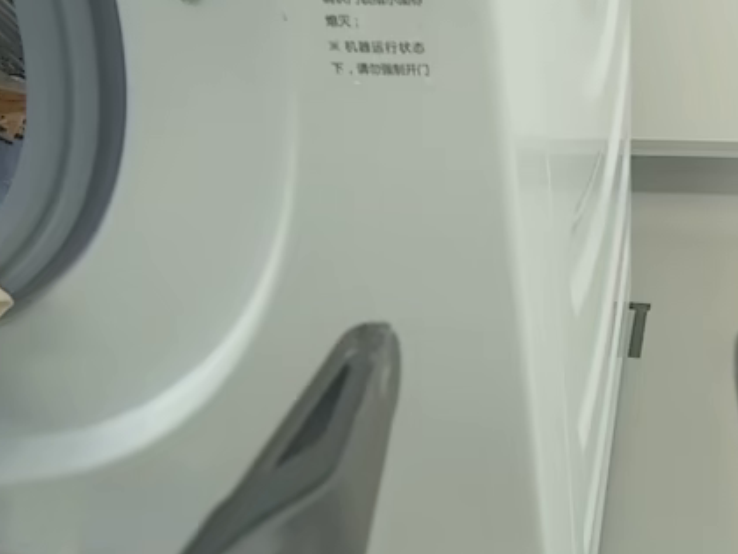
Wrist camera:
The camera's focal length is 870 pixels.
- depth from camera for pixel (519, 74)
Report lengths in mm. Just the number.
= 243
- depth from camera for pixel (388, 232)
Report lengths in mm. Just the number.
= 271
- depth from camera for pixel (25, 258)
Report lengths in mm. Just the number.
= 345
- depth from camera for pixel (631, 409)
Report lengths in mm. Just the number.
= 674
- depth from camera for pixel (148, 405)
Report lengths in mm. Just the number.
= 371
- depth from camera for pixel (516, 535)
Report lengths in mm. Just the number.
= 344
